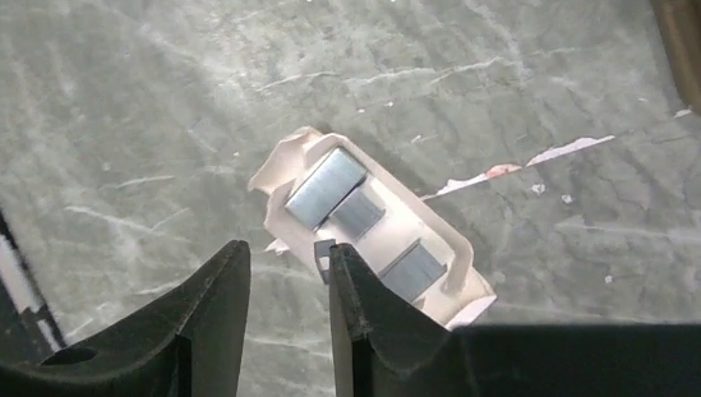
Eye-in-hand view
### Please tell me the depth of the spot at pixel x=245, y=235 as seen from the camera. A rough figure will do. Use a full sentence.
The estimated depth of the spot at pixel x=245, y=235 from the camera is 20 cm.

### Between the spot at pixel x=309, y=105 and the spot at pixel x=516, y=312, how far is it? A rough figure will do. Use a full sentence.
The straight-line distance between the spot at pixel x=516, y=312 and the spot at pixel x=309, y=105 is 10 cm.

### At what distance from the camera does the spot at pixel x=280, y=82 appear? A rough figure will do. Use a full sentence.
The image puts the spot at pixel x=280, y=82 at a depth of 18 cm.

